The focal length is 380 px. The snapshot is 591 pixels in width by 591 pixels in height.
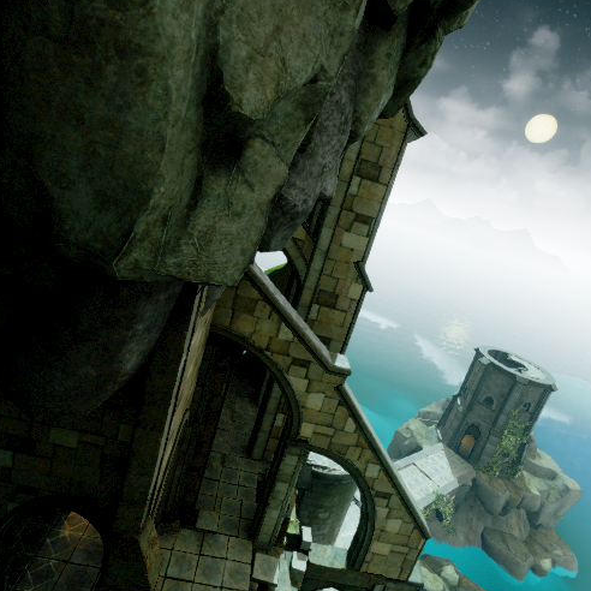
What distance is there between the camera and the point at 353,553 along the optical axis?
14.9m

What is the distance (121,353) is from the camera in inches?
257

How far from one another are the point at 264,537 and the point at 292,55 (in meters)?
14.9

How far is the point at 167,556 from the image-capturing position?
13037 millimetres

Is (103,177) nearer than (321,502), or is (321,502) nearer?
(103,177)

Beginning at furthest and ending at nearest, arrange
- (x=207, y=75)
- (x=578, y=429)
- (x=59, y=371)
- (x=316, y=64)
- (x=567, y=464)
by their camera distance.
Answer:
1. (x=578, y=429)
2. (x=567, y=464)
3. (x=59, y=371)
4. (x=316, y=64)
5. (x=207, y=75)

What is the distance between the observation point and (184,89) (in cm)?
398

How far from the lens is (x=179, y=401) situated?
28.7 feet

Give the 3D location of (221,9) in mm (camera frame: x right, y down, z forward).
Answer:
(-793, -3070, 3951)

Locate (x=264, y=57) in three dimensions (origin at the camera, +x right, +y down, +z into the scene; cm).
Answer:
(-37, -285, 443)

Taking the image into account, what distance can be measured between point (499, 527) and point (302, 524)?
25602mm

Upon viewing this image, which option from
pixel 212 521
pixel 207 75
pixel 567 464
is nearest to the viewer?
pixel 207 75

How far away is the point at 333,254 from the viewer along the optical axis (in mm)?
15336

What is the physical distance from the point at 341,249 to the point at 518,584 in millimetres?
35546

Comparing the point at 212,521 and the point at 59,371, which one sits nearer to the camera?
the point at 59,371

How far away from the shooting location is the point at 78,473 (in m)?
8.31

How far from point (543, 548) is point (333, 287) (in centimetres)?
3656

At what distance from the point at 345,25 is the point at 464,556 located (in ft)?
135

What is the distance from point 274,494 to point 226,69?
13.2m

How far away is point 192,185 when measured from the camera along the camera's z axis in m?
4.94

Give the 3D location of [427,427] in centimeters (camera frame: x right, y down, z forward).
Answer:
(1459, 1444, 4336)

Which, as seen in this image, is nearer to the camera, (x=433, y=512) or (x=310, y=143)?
(x=310, y=143)

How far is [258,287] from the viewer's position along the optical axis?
11153mm
